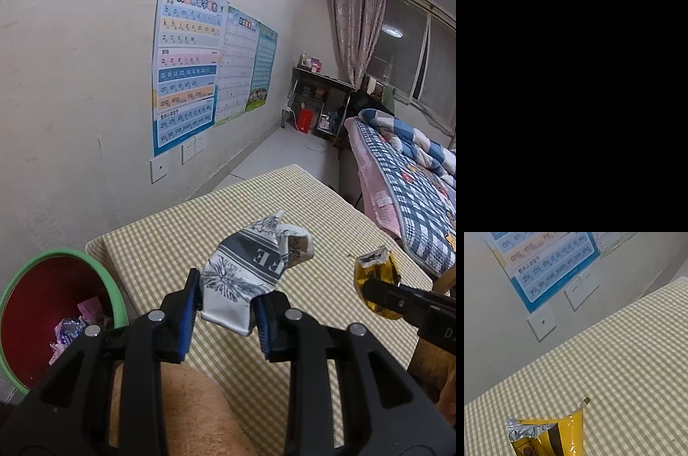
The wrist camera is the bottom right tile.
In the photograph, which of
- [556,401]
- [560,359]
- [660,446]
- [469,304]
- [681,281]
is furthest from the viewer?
[469,304]

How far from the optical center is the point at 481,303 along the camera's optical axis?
25.66 inches

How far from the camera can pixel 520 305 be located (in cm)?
74.2

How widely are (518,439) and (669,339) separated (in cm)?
34.2

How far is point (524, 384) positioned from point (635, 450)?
0.768 ft

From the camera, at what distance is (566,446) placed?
0.342 ft

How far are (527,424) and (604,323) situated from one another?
1.261ft

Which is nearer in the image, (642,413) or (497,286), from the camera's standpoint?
(642,413)

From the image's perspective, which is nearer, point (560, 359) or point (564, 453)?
point (564, 453)

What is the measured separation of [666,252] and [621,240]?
1.552ft

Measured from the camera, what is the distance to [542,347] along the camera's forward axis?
83.2 cm

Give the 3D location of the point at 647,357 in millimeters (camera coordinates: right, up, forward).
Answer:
(109, -18, 378)

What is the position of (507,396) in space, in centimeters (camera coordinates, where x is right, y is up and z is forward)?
(-11.8, -8.9, 42.2)

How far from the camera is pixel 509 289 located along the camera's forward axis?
0.706m

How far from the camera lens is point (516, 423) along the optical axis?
12.0cm

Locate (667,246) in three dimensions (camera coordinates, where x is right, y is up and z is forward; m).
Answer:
(0.547, 0.606, 1.381)

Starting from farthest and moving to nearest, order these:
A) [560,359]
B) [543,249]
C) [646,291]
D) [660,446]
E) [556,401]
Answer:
[646,291]
[543,249]
[560,359]
[556,401]
[660,446]

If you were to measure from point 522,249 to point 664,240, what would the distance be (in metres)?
0.972

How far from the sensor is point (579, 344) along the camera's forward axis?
46.1 cm

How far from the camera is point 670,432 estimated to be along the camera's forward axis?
27.4cm

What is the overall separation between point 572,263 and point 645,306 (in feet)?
1.491

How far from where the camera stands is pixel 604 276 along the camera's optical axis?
3.289 ft

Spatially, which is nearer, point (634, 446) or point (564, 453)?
point (564, 453)
